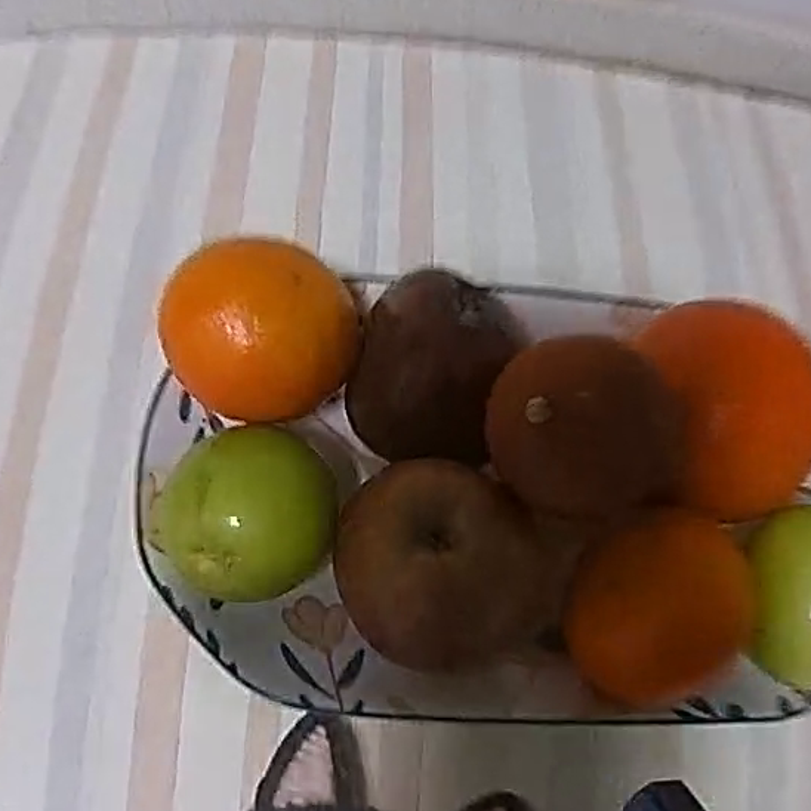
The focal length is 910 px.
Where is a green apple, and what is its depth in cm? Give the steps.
Location: (246, 505)
Opposite edges: (185, 577), (314, 448)
Size in pixels = √((314 - 185)² + (577 - 448)²) = 182 px
Actual size ≈ 5.5 cm
Depth = focal length × actual size / size in pixels = 910 × 5.5 / 182 = 27.5 cm
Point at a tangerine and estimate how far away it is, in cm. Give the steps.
Location: (255, 318)
Opposite edges: (187, 258), (327, 397)
Size in pixels = √((327 - 187)² + (397 - 258)²) = 197 px
Actual size ≈ 6.2 cm
Depth = focal length × actual size / size in pixels = 910 × 6.2 / 197 = 28.6 cm
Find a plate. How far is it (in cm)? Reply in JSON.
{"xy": [295, 645], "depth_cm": 29.7}
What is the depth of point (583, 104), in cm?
39.2
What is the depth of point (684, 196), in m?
0.38
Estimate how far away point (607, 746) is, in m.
0.30
